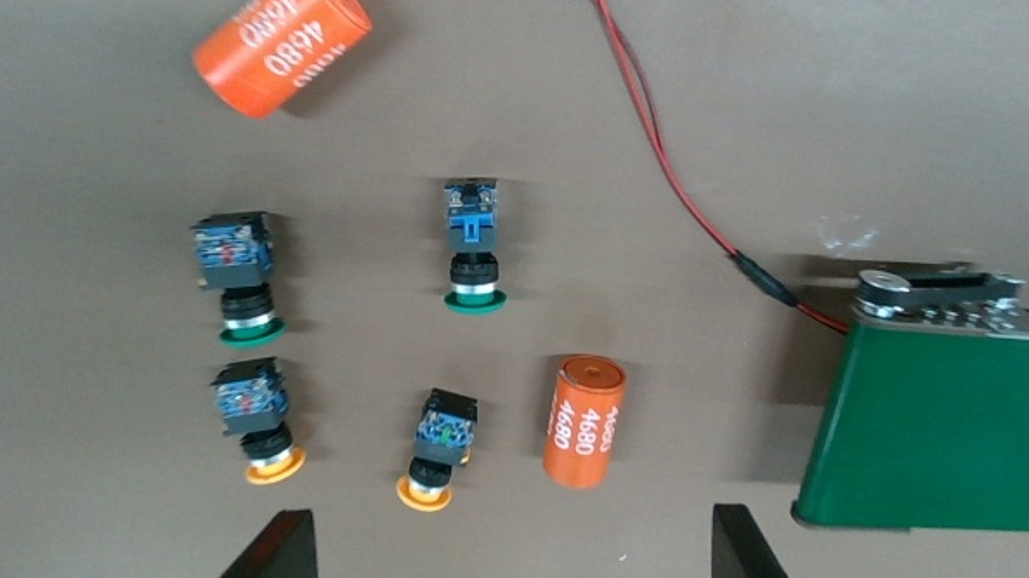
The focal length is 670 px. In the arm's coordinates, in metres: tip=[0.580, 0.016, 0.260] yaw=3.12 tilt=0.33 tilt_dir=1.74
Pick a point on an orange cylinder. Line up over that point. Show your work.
Orange cylinder: pixel (302, 21)
Where the gripper would land: (512, 190)
Offset right in the picture ≈ -0.099 m
Offset up in the picture ≈ 0.106 m
Picture right, in the arm's axes = (cos(yaw), sin(yaw)) = (cos(3.12), sin(3.12)) = (-1.000, 0.022)
Picture up, in the arm's axes = (-sin(yaw), cos(yaw)) = (-0.022, -1.000)
Move = offset right × picture right + offset up × picture up = -0.099 × (-1.000, 0.022) + 0.106 × (-0.022, -1.000) = (0.097, -0.108) m
Target = tip + move = (0.580, 0.016) + (0.097, -0.108) = (0.677, -0.092) m
Length of the move = √(0.097² + (-0.108)²) = 0.145 m
Lined up before the move (within 0.02 m)? 0.145 ≥ 0.02, so no
